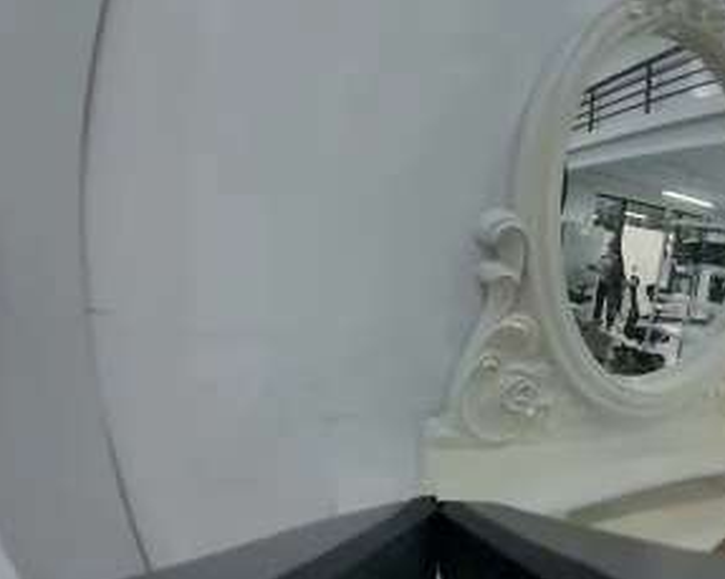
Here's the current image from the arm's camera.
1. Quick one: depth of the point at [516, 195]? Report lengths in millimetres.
455 millimetres
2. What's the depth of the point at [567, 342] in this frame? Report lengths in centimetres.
46.8 centimetres
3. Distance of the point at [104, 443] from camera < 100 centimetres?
Yes
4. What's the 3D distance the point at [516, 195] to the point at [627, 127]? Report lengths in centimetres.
23.2 centimetres
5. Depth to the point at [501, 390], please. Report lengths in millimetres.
478 millimetres
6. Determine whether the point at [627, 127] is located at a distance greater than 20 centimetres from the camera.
Yes
